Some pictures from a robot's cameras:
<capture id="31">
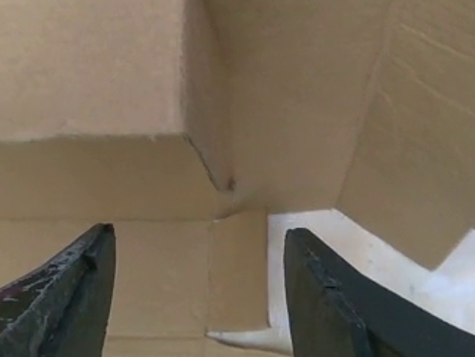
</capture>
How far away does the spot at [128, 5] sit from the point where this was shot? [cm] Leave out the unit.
13.6
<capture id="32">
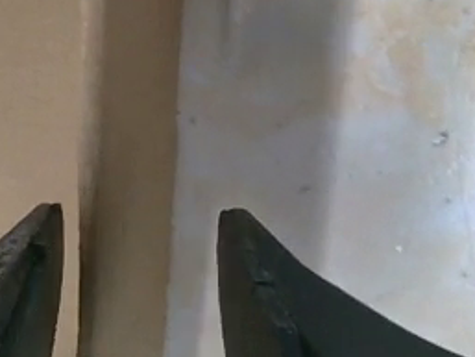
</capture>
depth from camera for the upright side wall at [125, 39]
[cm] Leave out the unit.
13.1
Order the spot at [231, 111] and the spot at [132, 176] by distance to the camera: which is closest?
spot at [132, 176]
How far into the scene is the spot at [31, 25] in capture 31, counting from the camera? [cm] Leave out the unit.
13.4
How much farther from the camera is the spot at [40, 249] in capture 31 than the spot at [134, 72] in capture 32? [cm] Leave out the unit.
16.0
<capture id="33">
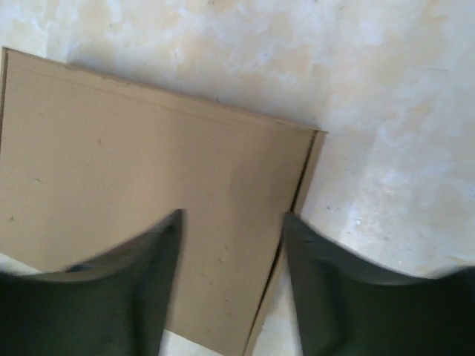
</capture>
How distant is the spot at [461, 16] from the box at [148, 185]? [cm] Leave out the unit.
25.3
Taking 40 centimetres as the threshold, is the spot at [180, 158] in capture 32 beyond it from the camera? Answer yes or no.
No.
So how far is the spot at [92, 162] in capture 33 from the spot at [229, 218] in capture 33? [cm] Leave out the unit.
11.9
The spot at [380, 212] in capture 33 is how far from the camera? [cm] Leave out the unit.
23.5
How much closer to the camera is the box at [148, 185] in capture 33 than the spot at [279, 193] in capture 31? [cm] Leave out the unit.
7.1
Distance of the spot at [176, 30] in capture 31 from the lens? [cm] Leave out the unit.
13.3
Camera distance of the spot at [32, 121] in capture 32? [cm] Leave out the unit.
18.7
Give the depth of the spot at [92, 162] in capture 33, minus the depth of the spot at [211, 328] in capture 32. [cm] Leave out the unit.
3.1
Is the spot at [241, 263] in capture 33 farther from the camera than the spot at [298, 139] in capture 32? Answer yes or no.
Yes.
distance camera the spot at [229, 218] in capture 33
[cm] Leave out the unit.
20.5
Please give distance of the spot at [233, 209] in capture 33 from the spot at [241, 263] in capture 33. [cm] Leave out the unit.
4.0
